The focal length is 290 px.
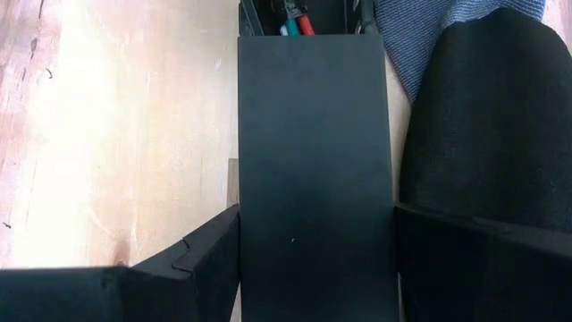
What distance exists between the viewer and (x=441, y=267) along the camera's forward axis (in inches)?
2.72

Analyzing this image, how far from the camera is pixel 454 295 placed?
6.5cm

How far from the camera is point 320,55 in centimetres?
9.7

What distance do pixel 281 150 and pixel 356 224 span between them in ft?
0.106

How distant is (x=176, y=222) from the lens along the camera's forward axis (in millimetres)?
140

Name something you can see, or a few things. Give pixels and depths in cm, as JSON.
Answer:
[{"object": "flat black lid", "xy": [313, 170], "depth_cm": 9.2}]

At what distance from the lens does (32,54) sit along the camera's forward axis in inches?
5.77

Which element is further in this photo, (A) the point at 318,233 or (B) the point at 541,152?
(B) the point at 541,152

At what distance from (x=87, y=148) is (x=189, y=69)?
2.52 inches

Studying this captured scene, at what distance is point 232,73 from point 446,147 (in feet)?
0.352

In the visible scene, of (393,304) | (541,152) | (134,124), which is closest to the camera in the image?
(393,304)

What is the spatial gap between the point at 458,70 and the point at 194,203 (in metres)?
0.140

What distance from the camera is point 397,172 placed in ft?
0.466

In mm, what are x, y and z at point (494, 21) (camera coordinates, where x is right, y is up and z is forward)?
(98, 67, 136)

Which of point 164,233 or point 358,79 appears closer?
point 358,79

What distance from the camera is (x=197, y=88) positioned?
0.480 ft

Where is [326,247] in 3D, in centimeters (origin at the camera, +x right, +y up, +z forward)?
(1.2, -2.6, 8.9)

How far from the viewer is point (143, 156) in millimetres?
143
